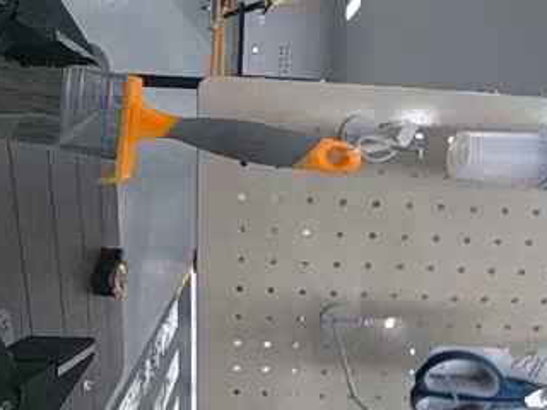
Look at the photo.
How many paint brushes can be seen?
One

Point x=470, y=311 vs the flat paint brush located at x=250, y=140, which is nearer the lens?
the flat paint brush located at x=250, y=140

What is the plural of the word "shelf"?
Shelves

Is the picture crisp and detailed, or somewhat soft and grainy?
Somewhat soft and grainy

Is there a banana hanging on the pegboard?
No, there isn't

